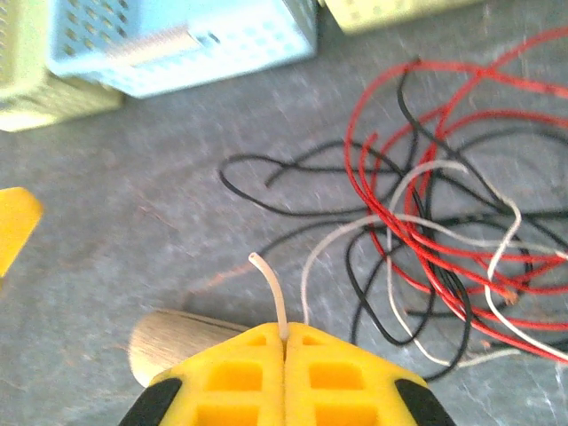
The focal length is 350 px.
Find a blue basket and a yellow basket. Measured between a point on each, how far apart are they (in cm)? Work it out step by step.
Blue basket: at (145, 48), depth: about 23.0 cm
Yellow basket: at (36, 99), depth: about 31.4 cm
Gap across the image: about 13.4 cm
Depth gap = 31.4 - 23.0 = 8.4 cm
Distance = sqrt(gap across the image^2 + depth gap^2) = sqrt(13.4^2 + 8.4^2) = 15.8 cm
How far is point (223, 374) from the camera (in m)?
0.070
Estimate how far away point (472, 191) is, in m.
0.215
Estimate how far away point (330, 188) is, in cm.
25.6
